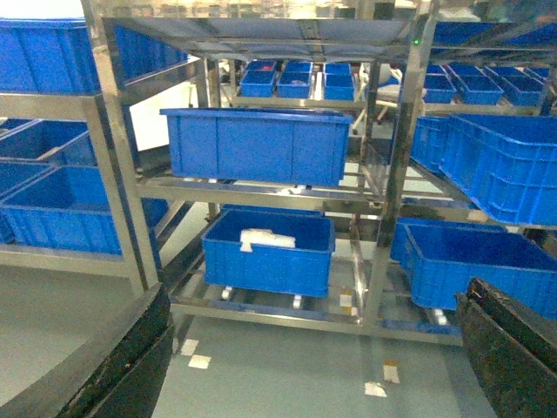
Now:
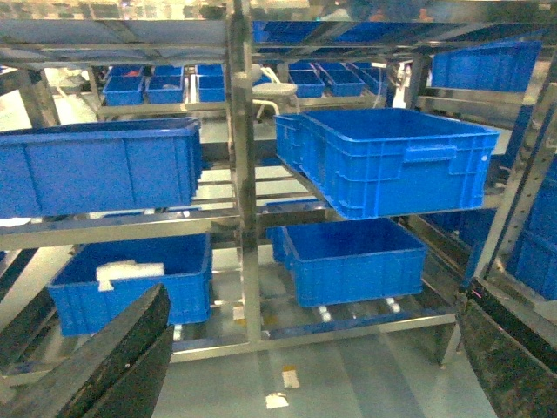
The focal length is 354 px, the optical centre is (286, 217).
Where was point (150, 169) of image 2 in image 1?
[311, 150]
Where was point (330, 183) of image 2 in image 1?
[479, 184]
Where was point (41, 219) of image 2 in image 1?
[215, 180]
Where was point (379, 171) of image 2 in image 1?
[543, 177]
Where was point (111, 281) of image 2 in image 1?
[251, 244]
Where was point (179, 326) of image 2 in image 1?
[299, 297]
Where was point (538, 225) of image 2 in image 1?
out of view
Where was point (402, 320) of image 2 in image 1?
hidden
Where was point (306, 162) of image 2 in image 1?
[449, 163]
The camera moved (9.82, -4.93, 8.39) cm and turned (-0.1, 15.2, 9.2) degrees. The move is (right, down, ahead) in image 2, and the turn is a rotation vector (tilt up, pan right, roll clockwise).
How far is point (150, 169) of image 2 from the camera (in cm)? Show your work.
Match in image 1: (311, 150)
Lens distortion: small
With the camera's turn undone = (311, 150) rotated by (0.1, -15.2, -9.2) degrees = (205, 152)
Shift in x = 205 - 150 = 55 px
Pixels from centre = 205 - 286 = -81 px
Depth = (focal length * move right - pixels from centre * move ahead) / shift = (354 * 9.82 - (-81) * 8.39) / 55 = (3476.28 - (-679.59)) / 55 = 4155.87 / 55 = 75.6 cm
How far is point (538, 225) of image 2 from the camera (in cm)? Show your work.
Match in image 1: out of view, so can't triangulate
Depth by eye: about 100.2 cm
